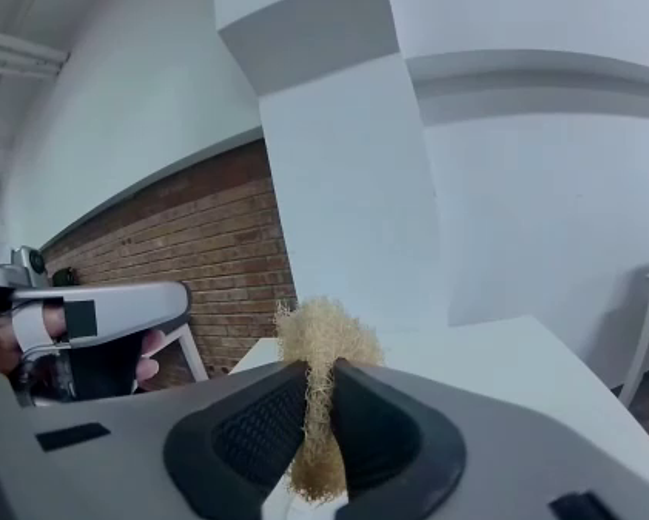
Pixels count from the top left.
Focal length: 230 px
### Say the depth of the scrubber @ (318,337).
111 millimeters

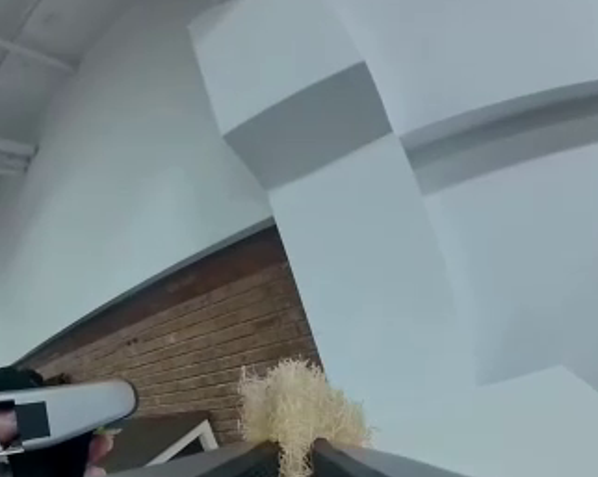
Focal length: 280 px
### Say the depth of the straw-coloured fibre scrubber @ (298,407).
97 millimeters

